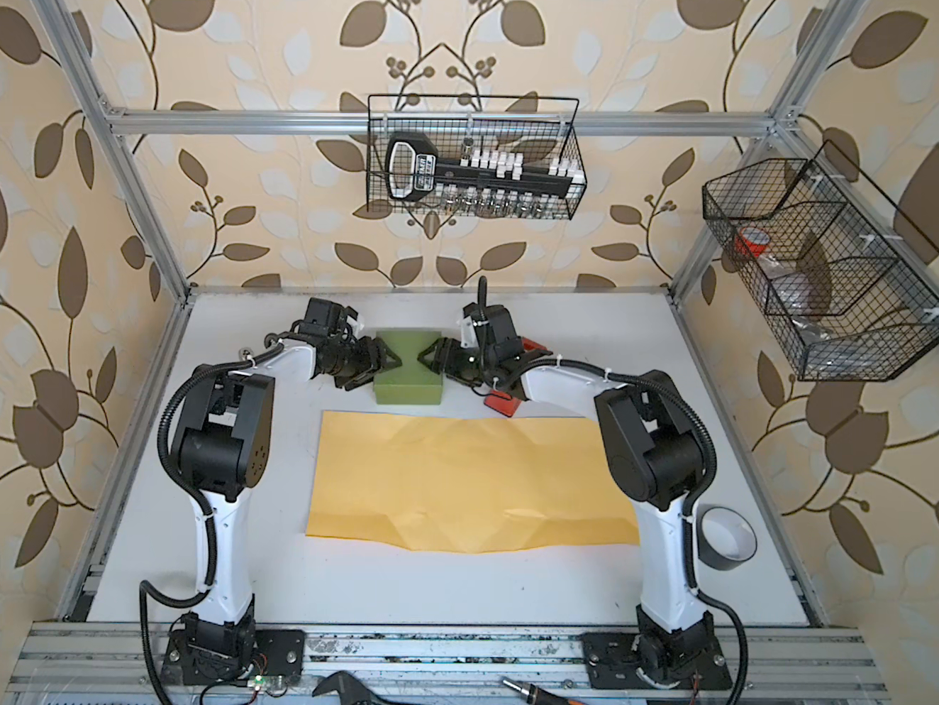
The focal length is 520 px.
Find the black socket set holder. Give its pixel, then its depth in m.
(415, 168), 0.853 m
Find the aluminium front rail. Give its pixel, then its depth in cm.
(463, 671), 75.0 cm
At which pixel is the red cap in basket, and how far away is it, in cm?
(755, 244), 81.9 cm
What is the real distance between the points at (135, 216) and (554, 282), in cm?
93.5
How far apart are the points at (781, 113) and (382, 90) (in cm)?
69.0
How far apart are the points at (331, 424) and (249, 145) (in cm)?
55.0
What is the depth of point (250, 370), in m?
0.62
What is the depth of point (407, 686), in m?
0.73
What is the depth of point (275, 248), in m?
1.18
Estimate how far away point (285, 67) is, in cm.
87.4
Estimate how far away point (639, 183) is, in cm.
103.7
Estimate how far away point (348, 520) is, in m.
0.90
